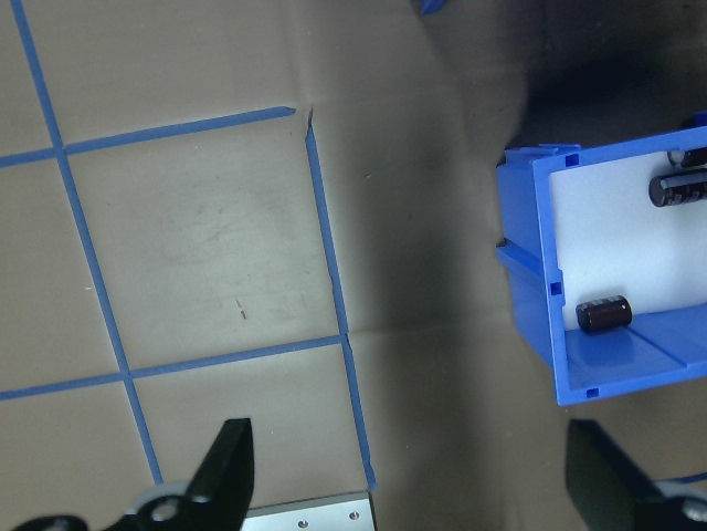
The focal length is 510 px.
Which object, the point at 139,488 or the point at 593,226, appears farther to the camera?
the point at 139,488

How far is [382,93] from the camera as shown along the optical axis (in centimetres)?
49.0

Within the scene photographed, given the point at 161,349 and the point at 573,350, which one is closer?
the point at 573,350

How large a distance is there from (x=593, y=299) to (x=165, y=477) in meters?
0.508

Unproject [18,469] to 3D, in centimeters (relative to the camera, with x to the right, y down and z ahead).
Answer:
(-38.4, 23.0, 57.4)

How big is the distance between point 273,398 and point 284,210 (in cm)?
20.8

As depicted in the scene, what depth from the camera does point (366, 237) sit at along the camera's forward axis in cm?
52.2

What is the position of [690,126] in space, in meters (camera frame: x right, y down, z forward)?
(0.329, -0.137, 0.503)

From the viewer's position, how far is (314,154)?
1.645ft

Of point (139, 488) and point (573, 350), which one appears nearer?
point (573, 350)

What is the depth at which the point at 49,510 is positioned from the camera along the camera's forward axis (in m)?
0.588

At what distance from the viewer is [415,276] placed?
53.3cm

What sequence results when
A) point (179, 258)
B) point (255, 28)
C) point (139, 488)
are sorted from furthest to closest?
point (139, 488) → point (179, 258) → point (255, 28)

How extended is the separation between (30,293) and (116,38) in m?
0.271

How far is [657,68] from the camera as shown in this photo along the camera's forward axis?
49.0 cm

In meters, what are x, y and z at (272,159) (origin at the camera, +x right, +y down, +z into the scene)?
(-0.084, -0.104, 0.502)

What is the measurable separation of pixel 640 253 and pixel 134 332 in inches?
20.71

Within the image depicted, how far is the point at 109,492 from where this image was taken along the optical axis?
58.5 centimetres

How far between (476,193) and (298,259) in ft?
0.632

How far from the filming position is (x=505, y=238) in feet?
1.726

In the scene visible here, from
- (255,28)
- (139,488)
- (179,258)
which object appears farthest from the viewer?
(139,488)

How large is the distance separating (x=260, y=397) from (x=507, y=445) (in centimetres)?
28.5

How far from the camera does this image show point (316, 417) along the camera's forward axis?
569 millimetres
